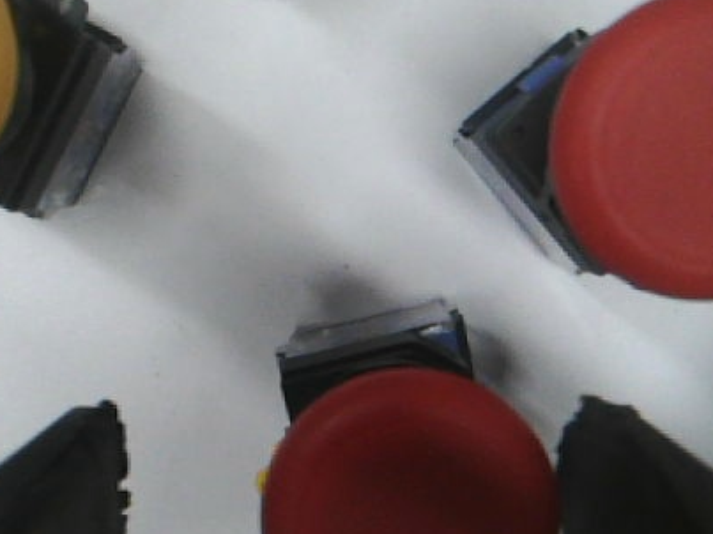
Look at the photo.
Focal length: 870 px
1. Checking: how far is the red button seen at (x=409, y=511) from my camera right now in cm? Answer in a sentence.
In this image, the depth of the red button seen at (x=409, y=511) is roughly 10.9 centimeters.
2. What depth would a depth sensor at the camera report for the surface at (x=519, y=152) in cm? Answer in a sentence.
The surface at (x=519, y=152) has a depth from the camera of 13.9 centimeters.
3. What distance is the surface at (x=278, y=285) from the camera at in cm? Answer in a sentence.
Relative to the camera, the surface at (x=278, y=285) sits at a depth of 18.1 centimeters.
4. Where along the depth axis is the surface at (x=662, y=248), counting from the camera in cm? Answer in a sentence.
The camera sees the surface at (x=662, y=248) at a depth of 10.7 centimeters.
